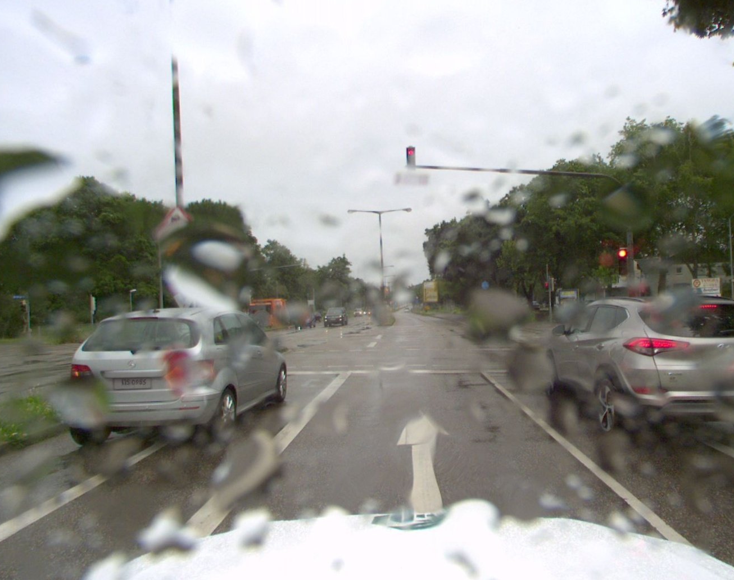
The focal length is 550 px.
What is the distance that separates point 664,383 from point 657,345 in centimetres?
39

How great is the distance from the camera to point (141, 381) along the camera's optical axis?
6.31m

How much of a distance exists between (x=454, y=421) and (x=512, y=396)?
104 inches

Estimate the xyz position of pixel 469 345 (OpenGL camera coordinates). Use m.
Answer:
(4.12, -2.16, -21.08)

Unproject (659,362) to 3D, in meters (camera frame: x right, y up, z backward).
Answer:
(3.05, -0.74, -5.39)

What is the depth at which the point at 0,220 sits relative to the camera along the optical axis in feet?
241

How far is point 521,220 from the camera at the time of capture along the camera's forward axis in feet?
169

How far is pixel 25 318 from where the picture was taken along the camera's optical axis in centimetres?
4756

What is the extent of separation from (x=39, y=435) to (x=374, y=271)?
40872 mm

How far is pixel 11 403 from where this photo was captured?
29.1ft

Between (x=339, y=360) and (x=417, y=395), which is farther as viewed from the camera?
(x=339, y=360)

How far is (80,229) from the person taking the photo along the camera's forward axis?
194 ft

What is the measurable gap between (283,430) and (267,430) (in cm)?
21

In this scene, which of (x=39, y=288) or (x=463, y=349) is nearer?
(x=463, y=349)

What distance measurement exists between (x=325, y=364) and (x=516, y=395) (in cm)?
730

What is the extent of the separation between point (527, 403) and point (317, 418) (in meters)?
3.30

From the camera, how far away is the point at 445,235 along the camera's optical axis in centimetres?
7135

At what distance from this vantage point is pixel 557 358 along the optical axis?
323 inches

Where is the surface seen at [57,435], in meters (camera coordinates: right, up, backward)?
(-3.94, -1.87, -7.33)

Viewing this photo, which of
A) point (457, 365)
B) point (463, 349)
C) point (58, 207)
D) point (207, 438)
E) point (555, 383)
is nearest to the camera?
point (207, 438)

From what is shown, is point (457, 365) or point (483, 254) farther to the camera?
point (483, 254)

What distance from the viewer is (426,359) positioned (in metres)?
15.9

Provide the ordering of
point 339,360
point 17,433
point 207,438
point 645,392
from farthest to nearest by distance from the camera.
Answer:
point 339,360, point 17,433, point 207,438, point 645,392
